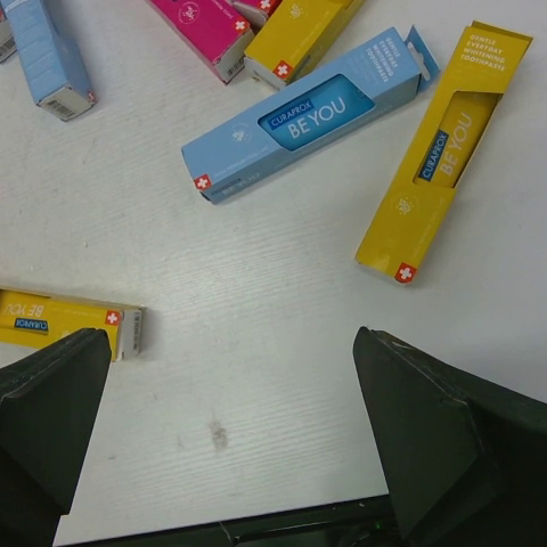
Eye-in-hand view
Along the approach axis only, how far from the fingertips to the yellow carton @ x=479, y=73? 172 millimetres.
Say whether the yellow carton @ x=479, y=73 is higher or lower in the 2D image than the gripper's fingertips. Higher.
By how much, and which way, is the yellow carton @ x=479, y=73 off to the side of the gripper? Right: 146 millimetres.
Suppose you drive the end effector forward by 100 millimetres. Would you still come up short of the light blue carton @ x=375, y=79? Yes.
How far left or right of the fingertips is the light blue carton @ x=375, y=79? Right: 91 millimetres.
